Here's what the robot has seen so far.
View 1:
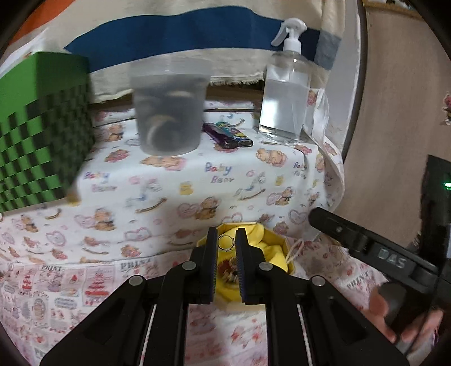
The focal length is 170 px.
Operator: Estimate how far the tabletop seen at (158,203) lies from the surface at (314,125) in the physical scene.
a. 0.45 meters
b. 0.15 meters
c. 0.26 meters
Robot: c
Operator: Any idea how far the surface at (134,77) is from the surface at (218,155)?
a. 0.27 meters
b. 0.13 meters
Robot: b
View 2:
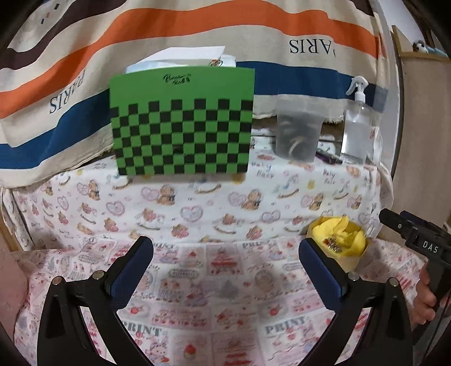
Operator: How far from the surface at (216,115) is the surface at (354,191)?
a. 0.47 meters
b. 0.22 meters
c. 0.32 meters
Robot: c
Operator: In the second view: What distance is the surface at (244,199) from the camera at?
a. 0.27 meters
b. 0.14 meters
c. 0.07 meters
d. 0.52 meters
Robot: a
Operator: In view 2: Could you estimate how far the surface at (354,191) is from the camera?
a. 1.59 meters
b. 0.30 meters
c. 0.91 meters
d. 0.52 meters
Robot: b
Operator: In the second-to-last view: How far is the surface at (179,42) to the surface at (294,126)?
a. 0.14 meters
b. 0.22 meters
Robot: b
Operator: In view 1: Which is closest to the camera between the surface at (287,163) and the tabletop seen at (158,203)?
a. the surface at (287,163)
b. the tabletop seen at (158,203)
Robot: b
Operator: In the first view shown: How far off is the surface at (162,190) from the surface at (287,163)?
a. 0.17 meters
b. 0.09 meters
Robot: a
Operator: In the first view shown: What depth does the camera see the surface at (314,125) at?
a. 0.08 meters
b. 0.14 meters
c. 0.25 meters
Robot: c
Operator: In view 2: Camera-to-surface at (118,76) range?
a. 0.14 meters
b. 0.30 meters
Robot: a
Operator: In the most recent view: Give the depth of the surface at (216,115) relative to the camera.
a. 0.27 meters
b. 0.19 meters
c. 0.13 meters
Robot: b
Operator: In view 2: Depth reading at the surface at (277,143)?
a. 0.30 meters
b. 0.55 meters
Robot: a
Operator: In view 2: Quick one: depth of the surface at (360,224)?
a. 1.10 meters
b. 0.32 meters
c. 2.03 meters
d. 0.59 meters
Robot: b
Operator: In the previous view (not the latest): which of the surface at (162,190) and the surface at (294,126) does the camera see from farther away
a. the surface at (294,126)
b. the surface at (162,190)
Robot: a
